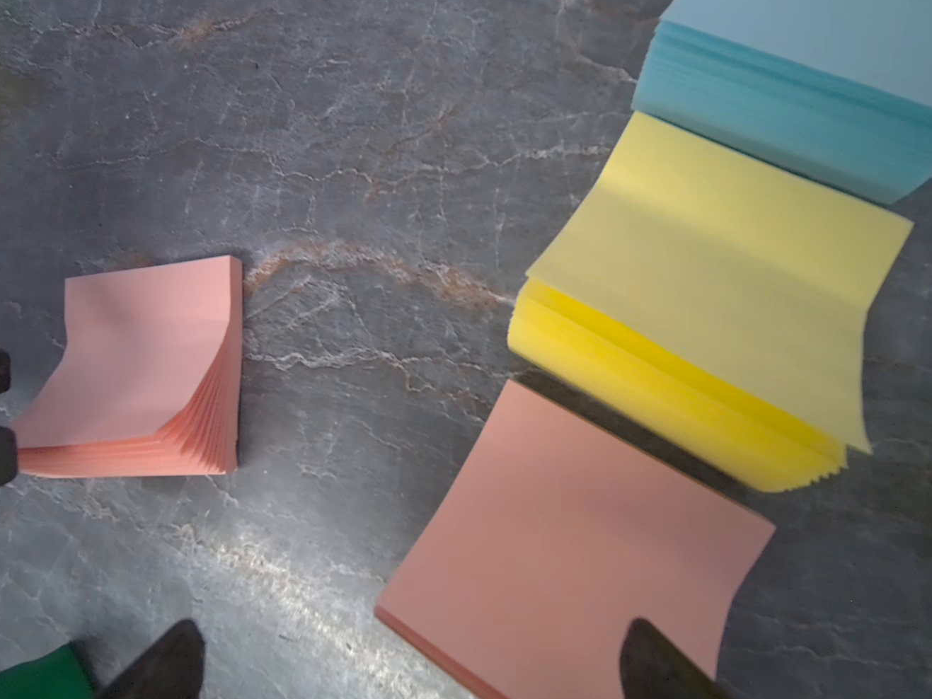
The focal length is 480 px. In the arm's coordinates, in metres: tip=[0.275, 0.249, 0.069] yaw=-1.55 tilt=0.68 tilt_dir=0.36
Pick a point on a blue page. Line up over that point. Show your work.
Blue page: pixel (909, 31)
Spot straight below the gripper: (430, 622)
Gap right in the picture ≈ 0.122 m
Gap up in the picture ≈ 0.138 m
Picture right, in the arm's axes = (cos(yaw), sin(yaw)) = (cos(-1.55), sin(-1.55)) = (0.021, -1.000)
Picture up, in the arm's axes = (-sin(yaw), cos(yaw)) = (1.000, 0.021)
Move = gap right · picture right + gap up · picture up = 0.122 · (0.021, -1.000) + 0.138 · (1.000, 0.021) = (0.141, -0.119) m
New position = tip + move = (0.275, 0.249) + (0.141, -0.119) = (0.416, 0.130) m
Length of the move = √(0.141² + (-0.119)²) = 0.185 m
Lined up before the move (within 0.02 m)? 0.185 ≥ 0.02, so no
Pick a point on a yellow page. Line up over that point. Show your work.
Yellow page: pixel (711, 249)
Spot straight below the gripper: (430, 622)
Gap right in the picture ≈ 0.075 m
Gap up in the picture ≈ 0.090 m
Picture right, in the arm's axes = (cos(yaw), sin(yaw)) = (cos(-1.55), sin(-1.55)) = (0.021, -1.000)
Picture up, in the arm's axes = (-sin(yaw), cos(yaw)) = (1.000, 0.021)
Move = gap right · picture right + gap up · picture up = 0.075 · (0.021, -1.000) + 0.090 · (1.000, 0.021) = (0.092, -0.073) m
New position = tip + move = (0.275, 0.249) + (0.092, -0.073) = (0.367, 0.176) m
Length of the move = √(0.092² + (-0.073)²) = 0.117 m
Lined up before the move (within 0.02 m)? 0.117 ≥ 0.02, so no
